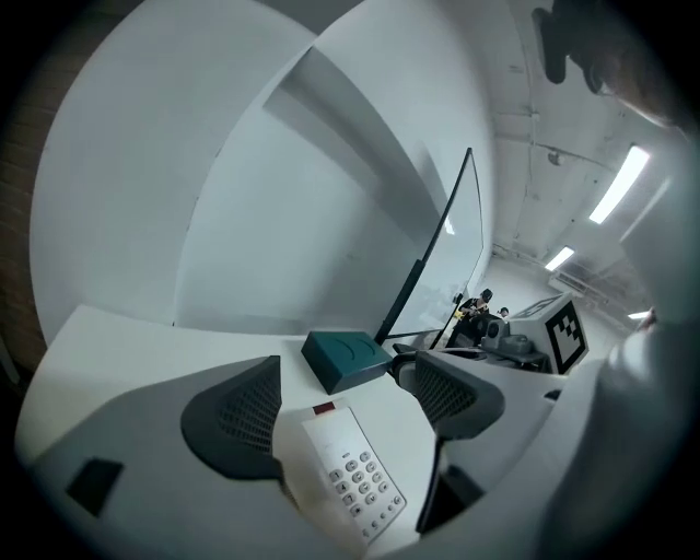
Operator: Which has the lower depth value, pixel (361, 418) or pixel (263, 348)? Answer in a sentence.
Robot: Comparing pixel (361, 418) with pixel (263, 348), the nearer to the camera is pixel (361, 418).
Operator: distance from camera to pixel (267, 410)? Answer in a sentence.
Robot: The camera is separated from pixel (267, 410) by 6.5 centimeters.
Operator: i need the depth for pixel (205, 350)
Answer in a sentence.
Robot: The distance between the lens and pixel (205, 350) is 25.3 centimeters.
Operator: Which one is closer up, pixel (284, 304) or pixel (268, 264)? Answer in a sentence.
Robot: Between pixel (284, 304) and pixel (268, 264), the one closer to the camera is pixel (268, 264).
